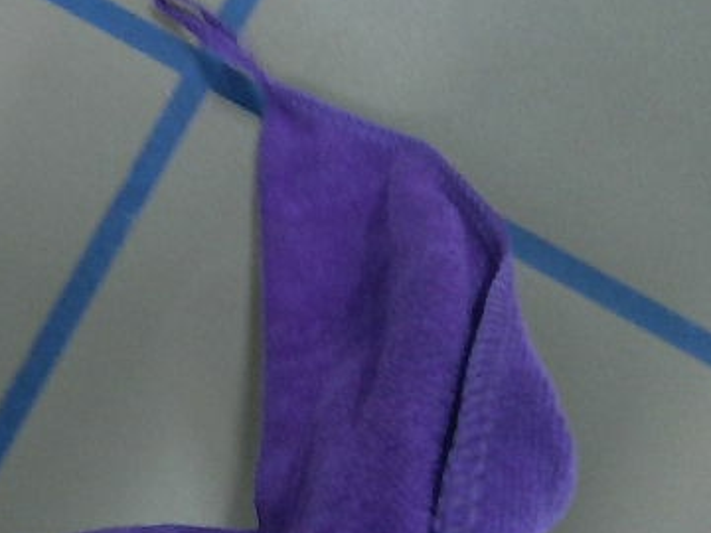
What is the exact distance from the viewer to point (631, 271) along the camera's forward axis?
12.96 inches

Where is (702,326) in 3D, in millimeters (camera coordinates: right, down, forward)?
(120, 21, 330)

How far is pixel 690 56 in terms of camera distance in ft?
1.099

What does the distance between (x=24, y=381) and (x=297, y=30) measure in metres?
0.154

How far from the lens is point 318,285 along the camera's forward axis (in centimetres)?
30.1

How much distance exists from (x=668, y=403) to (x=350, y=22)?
0.567 ft

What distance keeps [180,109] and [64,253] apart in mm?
64

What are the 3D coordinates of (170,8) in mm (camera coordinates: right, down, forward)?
(-64, -90, 313)

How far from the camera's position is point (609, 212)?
1.079 ft

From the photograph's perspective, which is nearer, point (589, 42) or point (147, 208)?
point (147, 208)

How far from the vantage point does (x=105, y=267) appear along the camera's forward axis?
307 mm

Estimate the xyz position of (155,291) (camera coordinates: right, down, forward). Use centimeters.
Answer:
(-6.9, 0.9, 30.9)

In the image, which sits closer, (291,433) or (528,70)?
(291,433)

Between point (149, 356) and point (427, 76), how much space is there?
13.8 cm

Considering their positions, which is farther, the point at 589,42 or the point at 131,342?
the point at 589,42

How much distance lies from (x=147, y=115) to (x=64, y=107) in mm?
29

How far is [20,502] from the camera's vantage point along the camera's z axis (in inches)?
11.86

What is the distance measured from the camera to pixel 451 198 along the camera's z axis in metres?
0.307

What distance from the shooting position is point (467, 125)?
32.4cm

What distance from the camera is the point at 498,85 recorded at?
0.327 meters
